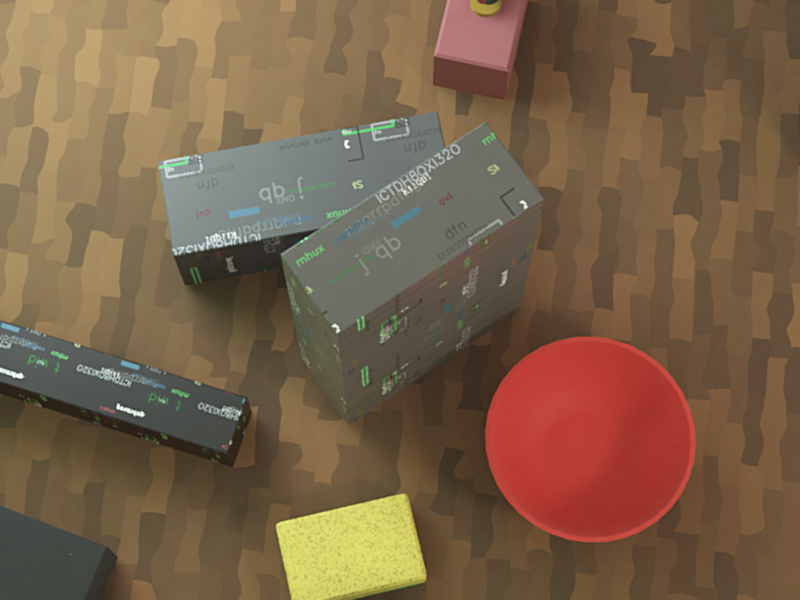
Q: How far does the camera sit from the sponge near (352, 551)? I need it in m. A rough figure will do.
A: 1.2 m.
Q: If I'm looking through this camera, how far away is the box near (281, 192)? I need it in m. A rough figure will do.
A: 1.2 m.
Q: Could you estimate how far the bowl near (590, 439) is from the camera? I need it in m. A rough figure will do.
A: 1.2 m.
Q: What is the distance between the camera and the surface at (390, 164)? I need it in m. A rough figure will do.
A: 1.2 m.
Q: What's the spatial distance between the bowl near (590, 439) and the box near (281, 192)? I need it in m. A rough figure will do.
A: 0.3 m.
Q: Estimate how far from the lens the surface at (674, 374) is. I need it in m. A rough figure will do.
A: 1.2 m.
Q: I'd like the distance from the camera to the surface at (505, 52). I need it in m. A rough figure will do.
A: 1.2 m.
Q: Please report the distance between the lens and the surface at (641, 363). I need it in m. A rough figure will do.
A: 1.2 m.
